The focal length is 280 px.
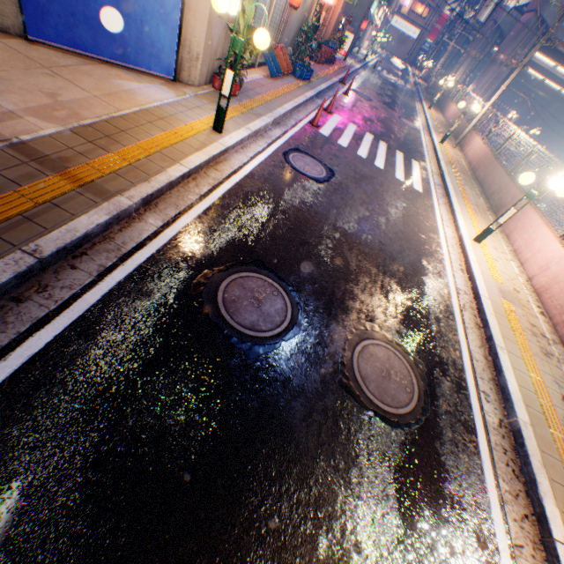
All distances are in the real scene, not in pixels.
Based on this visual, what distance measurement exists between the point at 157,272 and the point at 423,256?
5.82 metres

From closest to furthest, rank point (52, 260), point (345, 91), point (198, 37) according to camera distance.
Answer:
point (52, 260) → point (198, 37) → point (345, 91)

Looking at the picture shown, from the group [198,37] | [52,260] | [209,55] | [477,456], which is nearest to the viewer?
[52,260]

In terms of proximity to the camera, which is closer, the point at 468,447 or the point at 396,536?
the point at 396,536

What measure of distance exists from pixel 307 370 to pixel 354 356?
827 millimetres

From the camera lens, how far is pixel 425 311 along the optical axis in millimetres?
5262

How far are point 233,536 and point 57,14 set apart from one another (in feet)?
27.7

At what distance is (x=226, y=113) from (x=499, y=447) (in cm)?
731

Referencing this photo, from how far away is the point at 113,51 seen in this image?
5883 mm

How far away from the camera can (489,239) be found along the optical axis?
864 cm

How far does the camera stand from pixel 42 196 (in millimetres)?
3318

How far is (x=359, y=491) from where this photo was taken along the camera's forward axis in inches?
111

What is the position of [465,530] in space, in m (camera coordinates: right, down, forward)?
(1.95, 2.64, 3.00)

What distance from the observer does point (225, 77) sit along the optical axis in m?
5.38

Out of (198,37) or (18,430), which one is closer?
(18,430)

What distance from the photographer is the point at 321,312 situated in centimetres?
420

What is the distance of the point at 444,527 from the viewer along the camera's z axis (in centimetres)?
293

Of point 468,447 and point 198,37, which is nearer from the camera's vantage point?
point 468,447

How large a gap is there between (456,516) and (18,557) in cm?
385

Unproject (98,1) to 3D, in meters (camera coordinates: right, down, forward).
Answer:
(-3.43, -5.24, 5.26)

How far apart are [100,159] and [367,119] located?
42.3 feet

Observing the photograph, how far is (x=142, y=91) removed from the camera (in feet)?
19.5

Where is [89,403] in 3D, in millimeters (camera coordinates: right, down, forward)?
(-1663, 1047, 2436)
